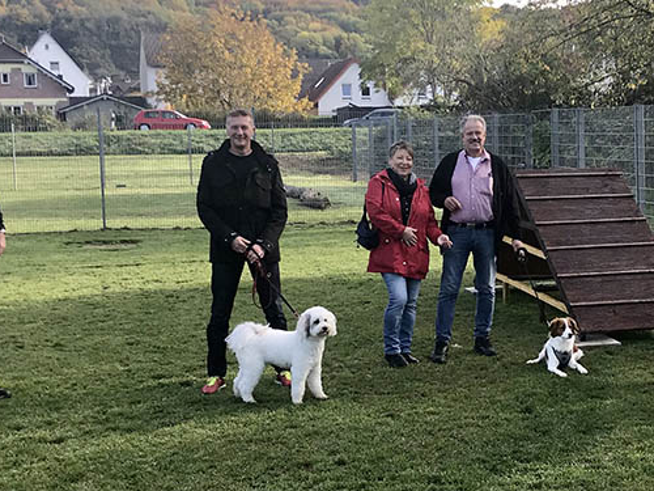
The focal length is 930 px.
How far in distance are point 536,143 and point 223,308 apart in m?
10.6

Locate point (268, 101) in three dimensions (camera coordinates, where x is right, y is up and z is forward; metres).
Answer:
(-3.30, 8.21, 53.26)

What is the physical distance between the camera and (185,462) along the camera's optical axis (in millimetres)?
4774

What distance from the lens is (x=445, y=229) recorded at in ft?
22.0

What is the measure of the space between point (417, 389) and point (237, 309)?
11.2ft

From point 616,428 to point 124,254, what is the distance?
979cm

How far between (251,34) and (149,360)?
49.0 meters

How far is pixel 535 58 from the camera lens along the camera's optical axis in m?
18.0

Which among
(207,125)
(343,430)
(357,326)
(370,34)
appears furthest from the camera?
(370,34)

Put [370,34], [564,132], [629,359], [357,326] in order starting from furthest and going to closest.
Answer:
1. [370,34]
2. [564,132]
3. [357,326]
4. [629,359]

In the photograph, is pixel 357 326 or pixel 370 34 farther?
pixel 370 34

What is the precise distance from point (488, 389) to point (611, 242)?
250cm

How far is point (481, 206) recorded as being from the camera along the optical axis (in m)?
6.54

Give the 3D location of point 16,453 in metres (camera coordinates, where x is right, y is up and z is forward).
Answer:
(-1.64, -1.10, 5.01)

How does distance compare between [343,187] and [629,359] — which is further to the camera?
[343,187]

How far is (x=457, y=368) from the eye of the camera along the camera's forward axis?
21.5 feet

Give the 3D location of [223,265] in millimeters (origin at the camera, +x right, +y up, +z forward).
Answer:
(-669, -127, 6046)

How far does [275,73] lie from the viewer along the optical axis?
53581 mm

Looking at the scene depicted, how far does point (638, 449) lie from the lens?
4.69 metres

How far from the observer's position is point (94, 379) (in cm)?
658

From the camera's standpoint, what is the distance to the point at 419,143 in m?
21.1

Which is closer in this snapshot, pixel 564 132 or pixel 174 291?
pixel 174 291

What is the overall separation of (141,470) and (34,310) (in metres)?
5.00
